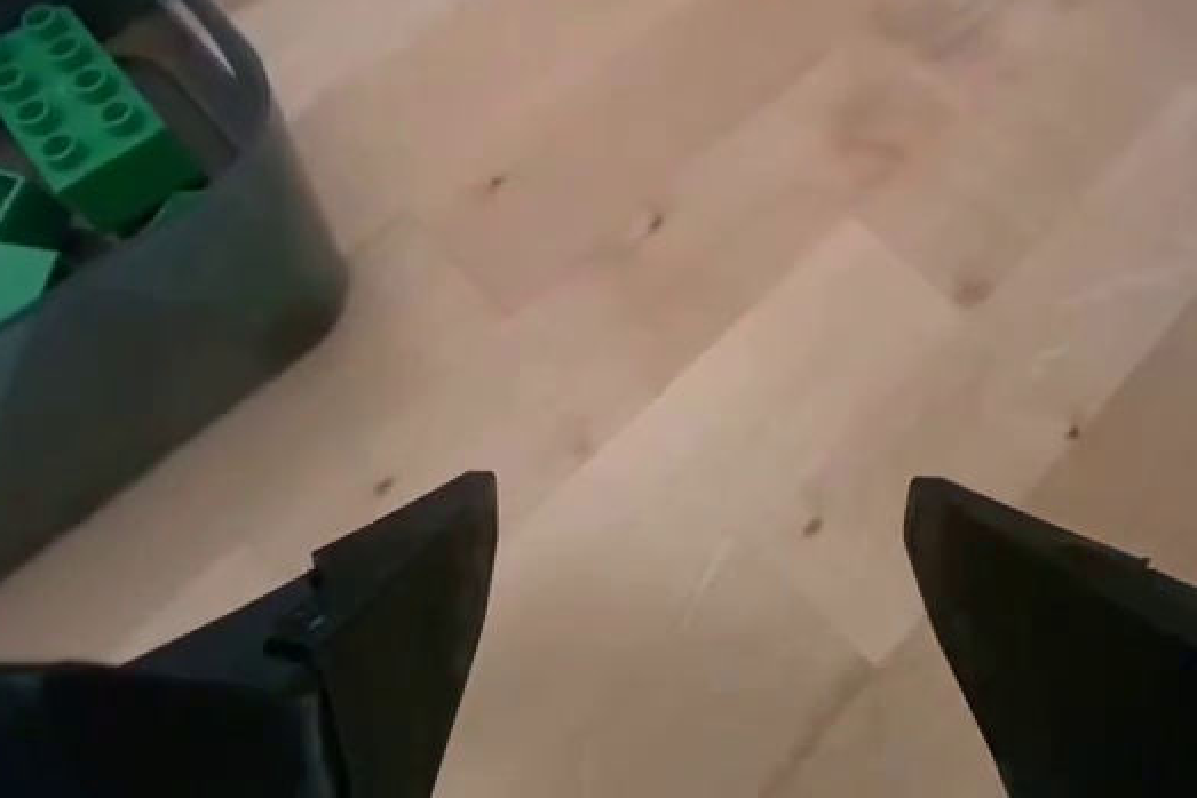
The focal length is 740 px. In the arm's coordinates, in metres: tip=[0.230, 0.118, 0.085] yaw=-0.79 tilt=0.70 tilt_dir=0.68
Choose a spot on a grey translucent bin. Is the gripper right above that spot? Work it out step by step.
Grey translucent bin: pixel (188, 307)
Going straight down, the gripper lands at: (644, 584)
Gap right in the picture ≈ -0.103 m
Gap up in the picture ≈ 0.051 m
Picture right, in the arm's axes = (cos(yaw), sin(yaw)) = (cos(-0.79), sin(-0.79)) = (0.704, -0.710)
Picture up, in the arm's axes = (-sin(yaw), cos(yaw)) = (0.710, 0.704)
Move = gap right · picture right + gap up · picture up = -0.103 · (0.704, -0.710) + 0.051 · (0.710, 0.704) = (-0.036, 0.109) m
Goal = tip + move = (0.230, 0.118) + (-0.036, 0.109) = (0.194, 0.227) m
Length of the move = √((-0.036)² + 0.109²) = 0.115 m
Lined up (within 0.02 m)? 0.115 ≥ 0.02, so no
